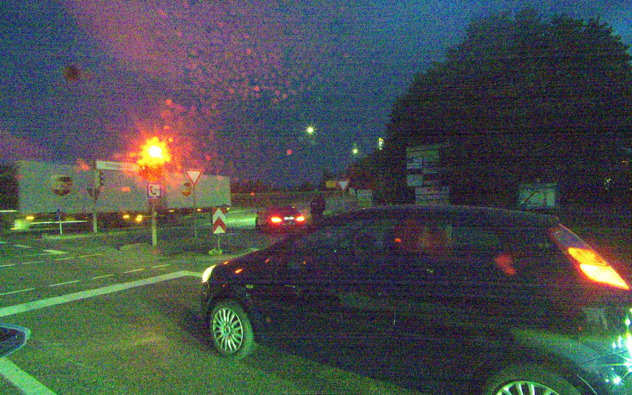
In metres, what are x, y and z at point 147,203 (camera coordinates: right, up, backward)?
(-12.59, -0.01, -24.17)

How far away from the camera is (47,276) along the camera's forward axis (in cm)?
702

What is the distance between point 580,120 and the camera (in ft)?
60.0

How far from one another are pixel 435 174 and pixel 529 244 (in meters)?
25.7

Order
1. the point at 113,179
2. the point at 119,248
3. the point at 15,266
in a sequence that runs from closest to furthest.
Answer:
the point at 15,266 → the point at 119,248 → the point at 113,179

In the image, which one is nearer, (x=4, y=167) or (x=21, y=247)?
(x=21, y=247)

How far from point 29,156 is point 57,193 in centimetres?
228

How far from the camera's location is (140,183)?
2363 centimetres

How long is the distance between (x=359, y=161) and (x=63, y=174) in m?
42.8

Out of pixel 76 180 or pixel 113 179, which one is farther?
pixel 113 179

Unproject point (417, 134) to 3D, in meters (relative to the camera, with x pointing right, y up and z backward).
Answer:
(7.77, 5.09, -24.80)

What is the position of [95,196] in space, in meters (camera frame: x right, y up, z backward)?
(-11.70, 0.37, -17.10)

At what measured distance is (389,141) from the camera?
26.0m

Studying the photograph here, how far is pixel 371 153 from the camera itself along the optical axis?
27.4 m

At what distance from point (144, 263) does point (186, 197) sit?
19.9m

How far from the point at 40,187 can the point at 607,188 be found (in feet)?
146

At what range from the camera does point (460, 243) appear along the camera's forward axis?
7.78ft

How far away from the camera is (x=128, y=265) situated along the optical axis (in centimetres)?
823

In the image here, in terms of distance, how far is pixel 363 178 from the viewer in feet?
184

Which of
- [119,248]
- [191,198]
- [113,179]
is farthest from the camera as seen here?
[191,198]

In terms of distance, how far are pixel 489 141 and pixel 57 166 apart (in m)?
25.8

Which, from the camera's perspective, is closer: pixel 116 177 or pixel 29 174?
pixel 29 174

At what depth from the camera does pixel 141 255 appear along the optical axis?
982cm
